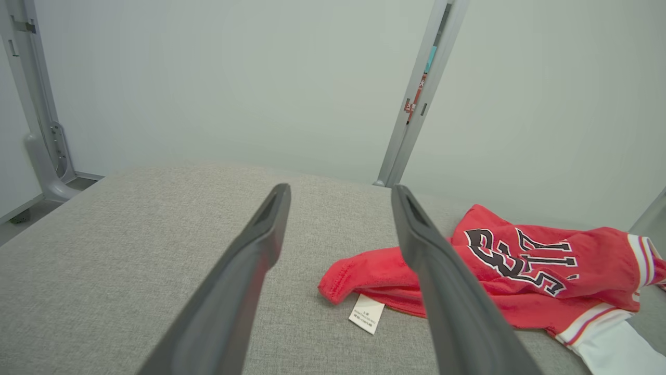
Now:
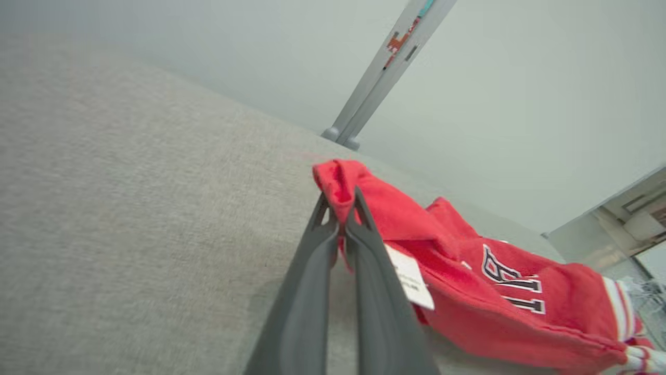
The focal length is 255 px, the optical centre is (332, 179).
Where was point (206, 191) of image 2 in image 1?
[318, 222]
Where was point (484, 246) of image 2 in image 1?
[516, 229]
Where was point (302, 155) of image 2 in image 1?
[364, 196]
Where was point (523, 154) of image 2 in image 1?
[559, 160]
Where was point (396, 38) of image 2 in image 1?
[409, 102]
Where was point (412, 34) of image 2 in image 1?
[422, 92]
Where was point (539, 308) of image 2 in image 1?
[572, 263]
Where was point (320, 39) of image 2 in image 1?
[353, 119]
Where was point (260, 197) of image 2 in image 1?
[348, 222]
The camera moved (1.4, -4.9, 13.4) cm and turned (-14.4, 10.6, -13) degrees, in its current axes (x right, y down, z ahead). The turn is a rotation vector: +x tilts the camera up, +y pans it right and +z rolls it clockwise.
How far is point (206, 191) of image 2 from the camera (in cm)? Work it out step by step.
In image 1: (318, 222)
Lens distortion: small
Without the rotation = (318, 222) rotated by (14.4, -10.6, 13) degrees = (268, 148)
Parallax in x = 268 - 206 = 62 px
Pixels from centre = 268 - 332 = -64 px
Depth = (focal length * move right - pixels from centre * move ahead) / parallax = (255 * 1.4 - (-64) * 13.4) / 62 = (357 - (-857.6)) / 62 = 1214.6 / 62 = 19.6 cm
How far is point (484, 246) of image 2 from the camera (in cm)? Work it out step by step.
In image 1: (516, 229)
Lens distortion: small
Without the rotation = (516, 229) rotated by (14.4, -10.6, 13) degrees = (441, 193)
Parallax in y = 193 - 246 = -53 px
Pixels from centre = 193 - 179 = 14 px
Depth = (focal length * move down - pixels from centre * move ahead) / parallax = (255 * (-4.9) - 14 * 13.4) / (-53) = (-1249.5 - 187.6) / (-53) = -1437.1 / (-53) = 27.1 cm
